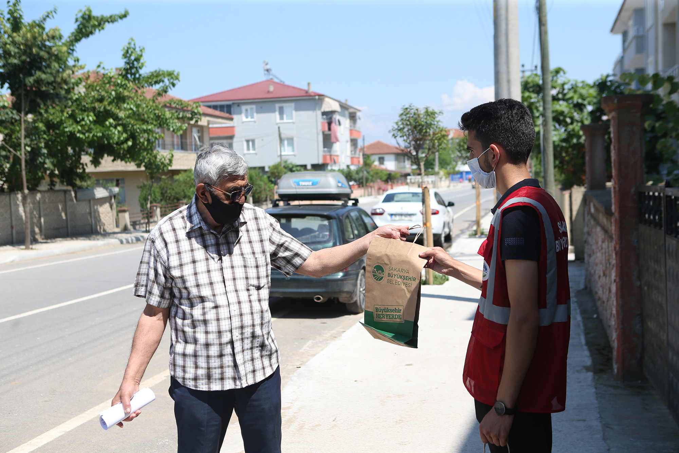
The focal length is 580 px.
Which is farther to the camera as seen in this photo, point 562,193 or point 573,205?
point 562,193

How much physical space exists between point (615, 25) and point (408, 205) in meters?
27.9

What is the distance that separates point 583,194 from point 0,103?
53.2ft

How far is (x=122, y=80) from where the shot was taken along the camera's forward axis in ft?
64.1

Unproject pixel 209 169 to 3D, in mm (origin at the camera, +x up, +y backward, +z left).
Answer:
(250, -2533, 574)

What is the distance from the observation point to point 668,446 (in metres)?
3.55

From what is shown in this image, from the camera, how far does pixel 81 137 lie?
18125 mm

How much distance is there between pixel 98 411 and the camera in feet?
15.5

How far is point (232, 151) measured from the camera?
104 inches

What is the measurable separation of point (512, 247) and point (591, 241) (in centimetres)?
670

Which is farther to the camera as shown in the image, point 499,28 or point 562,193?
point 562,193

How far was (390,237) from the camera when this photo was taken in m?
2.88

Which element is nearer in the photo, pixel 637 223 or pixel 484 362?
pixel 484 362

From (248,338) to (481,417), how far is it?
103 cm

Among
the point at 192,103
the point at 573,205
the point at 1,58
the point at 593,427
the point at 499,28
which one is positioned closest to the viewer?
the point at 593,427

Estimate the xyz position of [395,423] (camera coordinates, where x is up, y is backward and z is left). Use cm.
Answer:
(-144, -419, -40)

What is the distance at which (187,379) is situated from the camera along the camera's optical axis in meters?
2.48

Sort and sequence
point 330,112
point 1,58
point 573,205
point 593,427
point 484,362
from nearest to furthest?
1. point 484,362
2. point 593,427
3. point 573,205
4. point 1,58
5. point 330,112

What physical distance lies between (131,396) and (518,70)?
6545mm

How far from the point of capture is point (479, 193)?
64.7ft

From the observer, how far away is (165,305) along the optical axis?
2.54 metres

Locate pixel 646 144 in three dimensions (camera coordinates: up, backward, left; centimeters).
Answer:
(89, -628, -335)

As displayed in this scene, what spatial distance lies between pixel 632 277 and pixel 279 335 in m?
4.04
